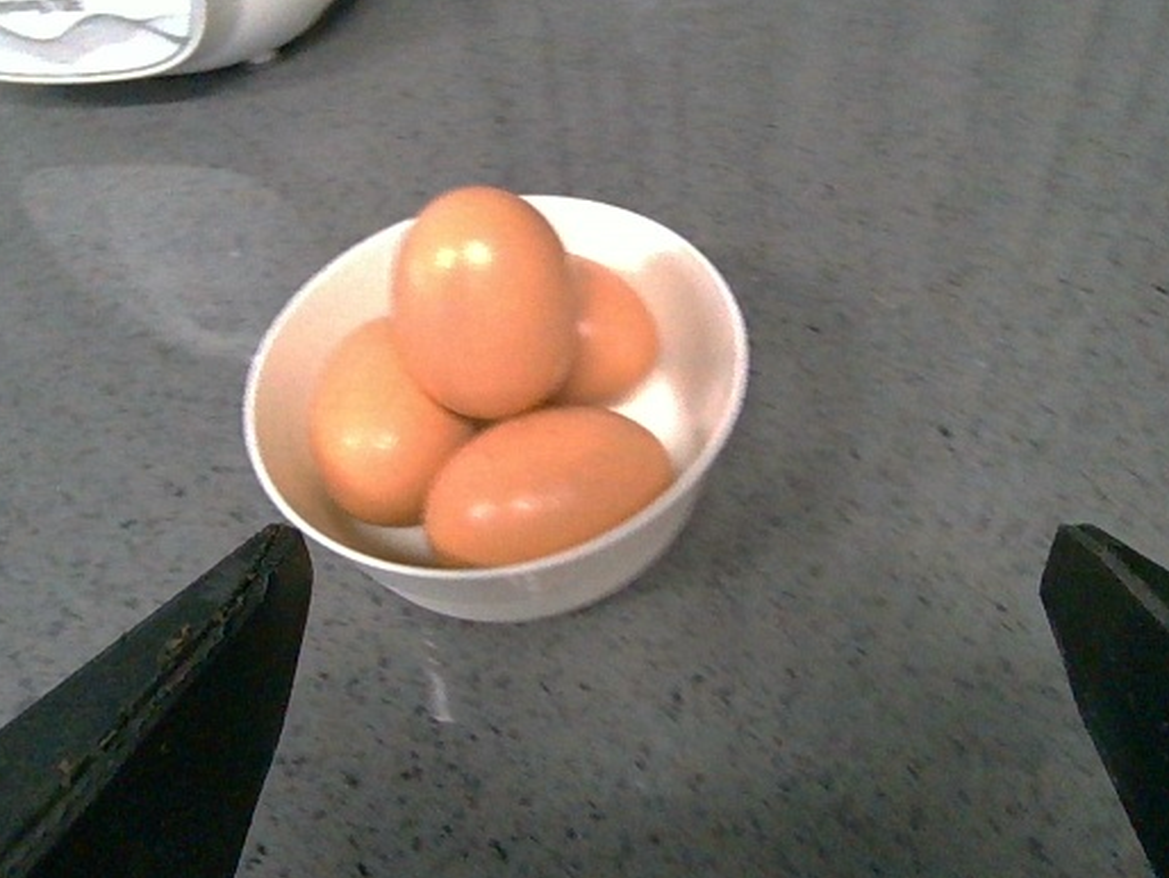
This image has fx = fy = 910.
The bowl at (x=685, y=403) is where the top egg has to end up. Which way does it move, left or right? right
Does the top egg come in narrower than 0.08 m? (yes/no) yes
